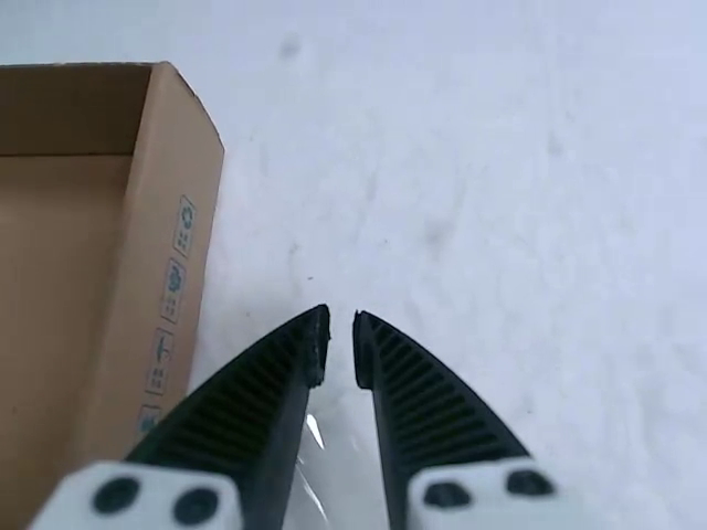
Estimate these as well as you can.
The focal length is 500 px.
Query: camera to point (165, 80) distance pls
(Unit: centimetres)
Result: 17.0 centimetres
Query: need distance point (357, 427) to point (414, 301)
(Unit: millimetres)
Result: 49 millimetres
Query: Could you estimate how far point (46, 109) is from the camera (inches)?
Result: 7.6 inches
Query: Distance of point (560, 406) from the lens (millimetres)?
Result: 165 millimetres
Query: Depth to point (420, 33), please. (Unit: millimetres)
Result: 234 millimetres
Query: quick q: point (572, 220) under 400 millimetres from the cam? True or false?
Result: true
